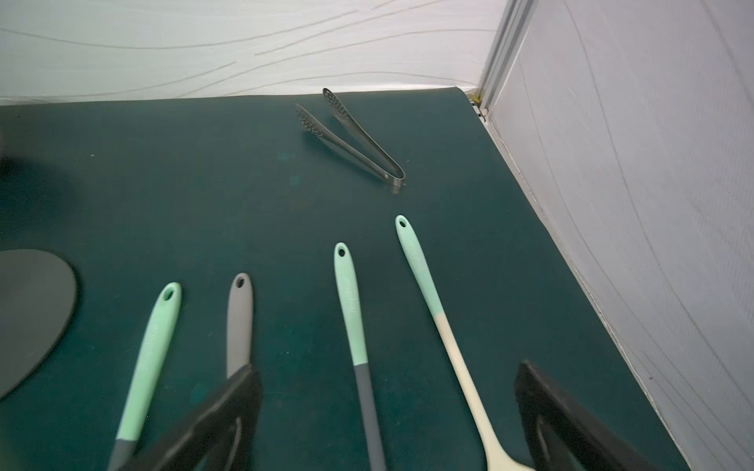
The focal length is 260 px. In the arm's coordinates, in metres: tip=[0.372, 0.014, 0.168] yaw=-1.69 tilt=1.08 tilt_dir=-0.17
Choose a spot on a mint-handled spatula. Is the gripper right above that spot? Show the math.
Mint-handled spatula: pixel (414, 254)
Spot straight below the gripper: (368, 406)
Offset right in the picture: about 0.045 m
Offset up in the picture: about 0.134 m
Picture right, in the arm's axes = (cos(yaw), sin(yaw)) = (cos(-1.69), sin(-1.69)) = (-0.119, -0.993)
Picture up, in the arm's axes = (-sin(yaw), cos(yaw)) = (0.993, -0.119)
Move = offset right * picture right + offset up * picture up = 0.045 * (-0.119, -0.993) + 0.134 * (0.993, -0.119) = (0.128, -0.061) m
New position = tip + move = (0.372, 0.014) + (0.128, -0.061) = (0.500, -0.047) m
Length of the move = sqrt(0.128^2 + (-0.061)^2) = 0.142 m
Lined up (within 0.02 m)? 0.142 >= 0.02, so no
